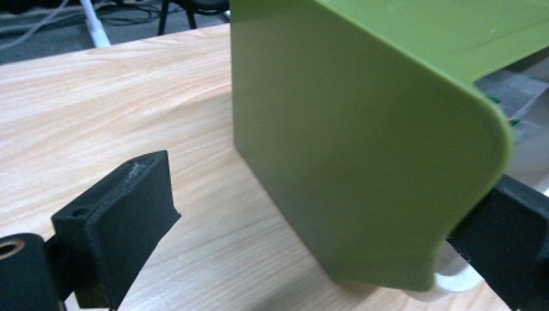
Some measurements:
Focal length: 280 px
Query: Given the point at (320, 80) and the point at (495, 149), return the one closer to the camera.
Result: The point at (495, 149)
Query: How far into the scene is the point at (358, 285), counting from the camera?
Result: 16 cm
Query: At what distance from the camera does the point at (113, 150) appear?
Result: 21 cm
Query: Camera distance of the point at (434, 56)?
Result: 8 cm
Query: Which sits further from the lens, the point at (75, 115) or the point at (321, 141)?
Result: The point at (75, 115)
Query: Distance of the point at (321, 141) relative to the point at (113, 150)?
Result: 17 cm
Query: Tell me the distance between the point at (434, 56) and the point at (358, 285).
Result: 13 cm
